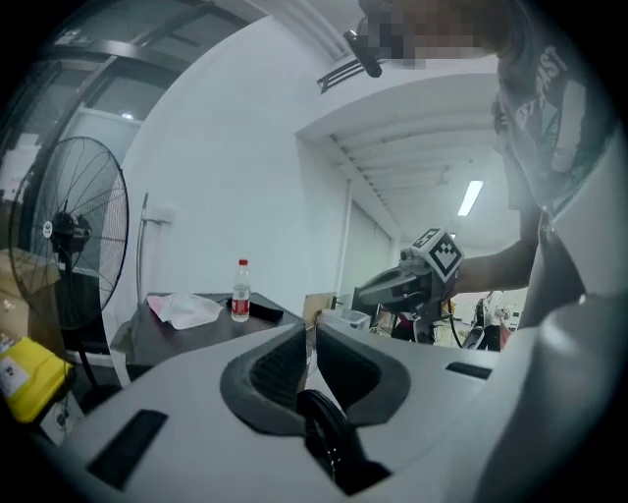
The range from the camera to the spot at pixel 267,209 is 118 cm.
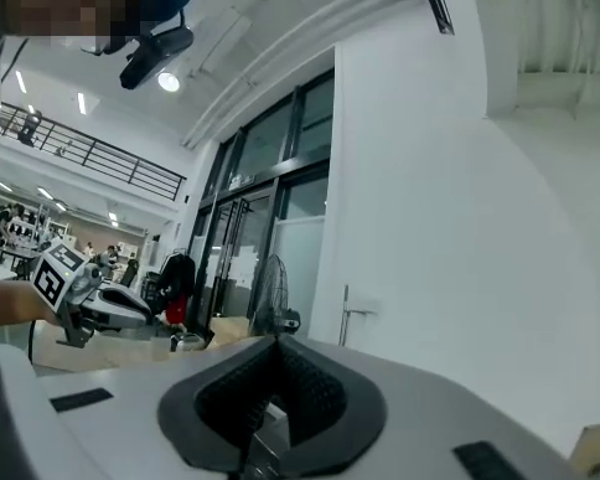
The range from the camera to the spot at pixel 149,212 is 404 cm.
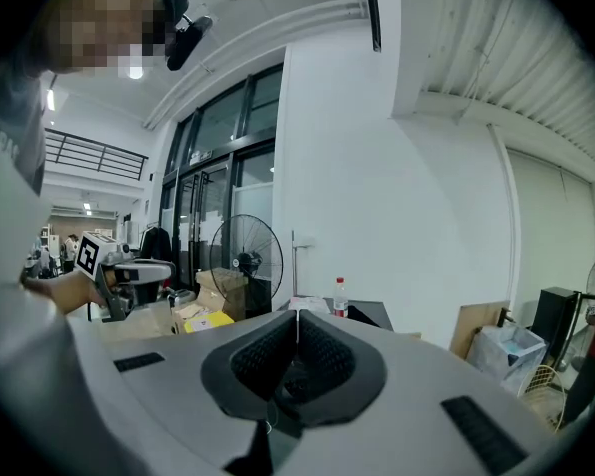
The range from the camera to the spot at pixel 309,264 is 131 cm.
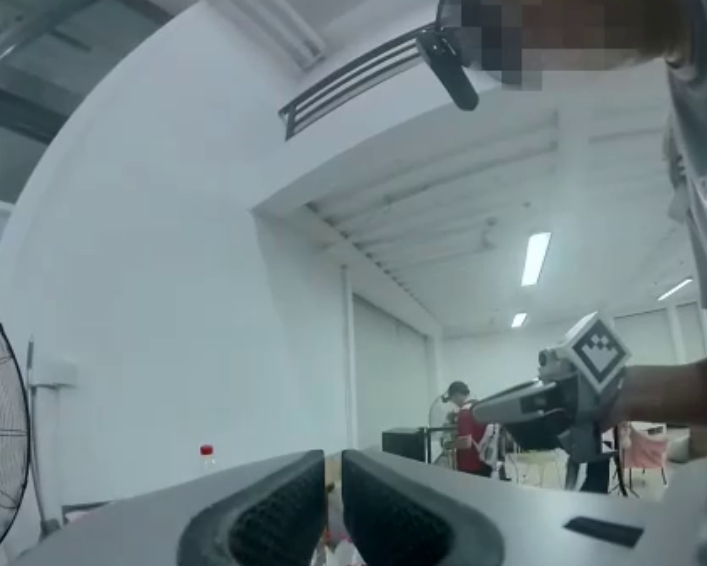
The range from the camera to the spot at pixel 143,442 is 71 cm.
